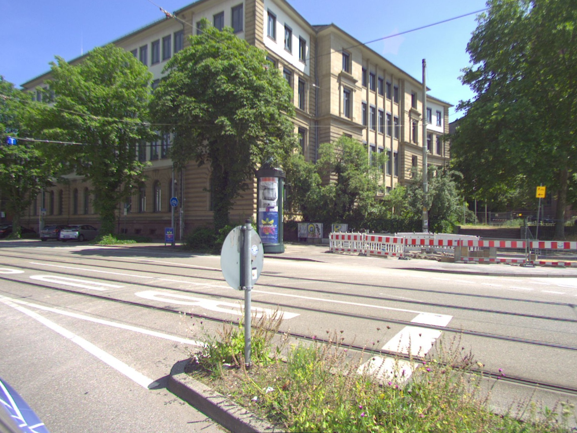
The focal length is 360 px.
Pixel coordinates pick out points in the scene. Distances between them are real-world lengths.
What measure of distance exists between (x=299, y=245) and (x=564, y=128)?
787 inches

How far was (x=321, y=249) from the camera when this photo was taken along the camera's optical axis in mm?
23125

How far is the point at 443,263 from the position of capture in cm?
1573

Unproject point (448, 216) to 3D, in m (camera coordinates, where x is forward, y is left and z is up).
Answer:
(23.84, -10.63, 0.01)

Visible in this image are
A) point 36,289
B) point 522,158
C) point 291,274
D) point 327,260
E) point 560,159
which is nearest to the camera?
point 36,289

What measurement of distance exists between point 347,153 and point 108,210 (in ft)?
60.8

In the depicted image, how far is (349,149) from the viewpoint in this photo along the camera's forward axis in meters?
26.0

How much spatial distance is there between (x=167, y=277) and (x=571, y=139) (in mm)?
27438

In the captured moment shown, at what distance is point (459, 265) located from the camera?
47.5ft

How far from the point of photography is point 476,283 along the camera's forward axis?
9.76 m

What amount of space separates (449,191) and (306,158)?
47.2 ft

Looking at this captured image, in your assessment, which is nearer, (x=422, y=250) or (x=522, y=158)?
(x=422, y=250)

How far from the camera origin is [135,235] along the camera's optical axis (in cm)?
3476

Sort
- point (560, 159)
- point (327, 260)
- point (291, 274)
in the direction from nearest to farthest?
point (291, 274) < point (327, 260) < point (560, 159)

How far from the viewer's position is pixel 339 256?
18.9m

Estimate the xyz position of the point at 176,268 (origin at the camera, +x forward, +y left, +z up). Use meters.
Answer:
(12.76, 3.93, -1.79)

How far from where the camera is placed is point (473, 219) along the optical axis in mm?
49262

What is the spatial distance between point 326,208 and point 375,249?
18.5 ft

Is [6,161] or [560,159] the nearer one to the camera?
[560,159]

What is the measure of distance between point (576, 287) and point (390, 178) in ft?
112

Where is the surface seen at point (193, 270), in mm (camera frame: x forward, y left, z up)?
(12332, 3233, -1801)

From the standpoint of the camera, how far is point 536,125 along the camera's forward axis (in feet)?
80.9

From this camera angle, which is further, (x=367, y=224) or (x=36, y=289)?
(x=367, y=224)
